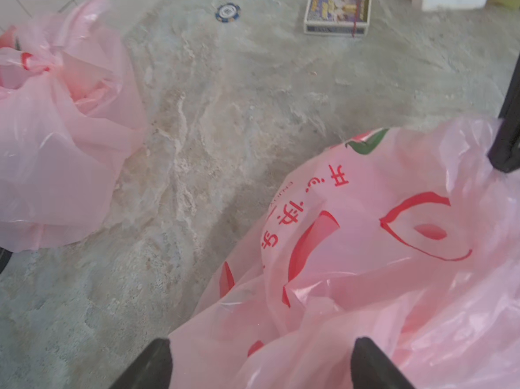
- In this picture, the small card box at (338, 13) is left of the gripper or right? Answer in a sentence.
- To center on the small card box, the arm must translate right.
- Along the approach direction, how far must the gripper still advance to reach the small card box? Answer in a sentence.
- The forward distance from the fingertips along the tool axis to the small card box is 16.2in.
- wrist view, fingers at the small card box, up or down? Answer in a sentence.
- In the camera picture, the vertical way to aim at the small card box is up.
